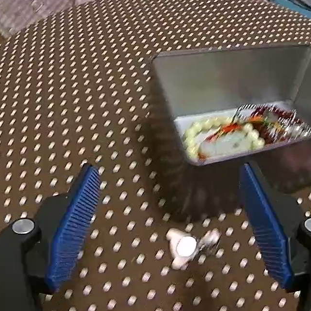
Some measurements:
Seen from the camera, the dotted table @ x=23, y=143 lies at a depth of 22 centimetres.
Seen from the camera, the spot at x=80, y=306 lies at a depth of 15 centimetres.
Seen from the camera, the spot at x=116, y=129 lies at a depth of 24 centimetres.
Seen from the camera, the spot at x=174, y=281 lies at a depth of 16 centimetres.
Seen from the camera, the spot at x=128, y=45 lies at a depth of 32 centimetres.
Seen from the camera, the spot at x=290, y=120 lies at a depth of 24 centimetres.
